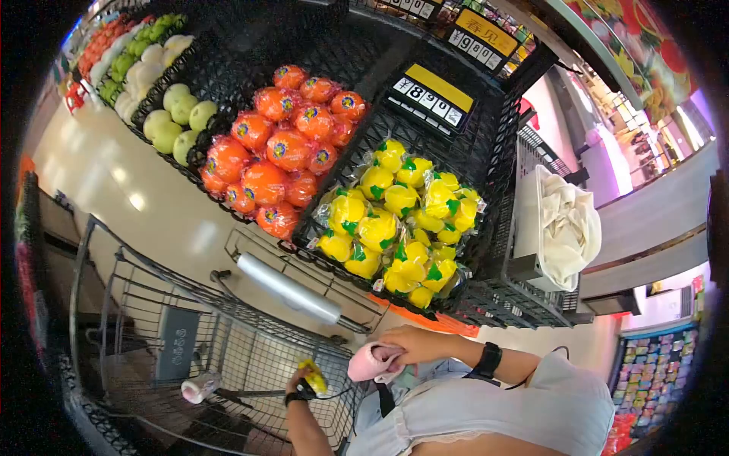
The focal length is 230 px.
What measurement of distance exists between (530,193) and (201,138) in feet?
2.79

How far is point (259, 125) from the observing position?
15.20 inches

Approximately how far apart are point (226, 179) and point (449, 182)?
465 millimetres

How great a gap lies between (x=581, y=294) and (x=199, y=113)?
119.1 centimetres

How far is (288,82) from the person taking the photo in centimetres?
45.3

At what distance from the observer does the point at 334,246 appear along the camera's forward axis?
45.0 centimetres

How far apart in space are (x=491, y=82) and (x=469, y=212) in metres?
0.52

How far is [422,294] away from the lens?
45.9 cm

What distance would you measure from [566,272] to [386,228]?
0.44 meters

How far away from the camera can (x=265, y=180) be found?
1.215 ft

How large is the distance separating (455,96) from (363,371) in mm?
653

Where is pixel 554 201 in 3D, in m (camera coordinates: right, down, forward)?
(0.440, -0.065, 0.432)

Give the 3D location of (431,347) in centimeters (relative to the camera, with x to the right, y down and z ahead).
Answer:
(10.0, 19.6, 34.0)

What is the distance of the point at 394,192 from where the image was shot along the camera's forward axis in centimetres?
46.8

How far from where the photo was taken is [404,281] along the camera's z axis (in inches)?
17.60

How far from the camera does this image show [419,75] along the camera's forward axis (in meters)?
0.51

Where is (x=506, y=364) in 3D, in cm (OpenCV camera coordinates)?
(23.0, 23.0, 29.7)

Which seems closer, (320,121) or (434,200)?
(320,121)

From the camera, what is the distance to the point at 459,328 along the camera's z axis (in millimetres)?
970
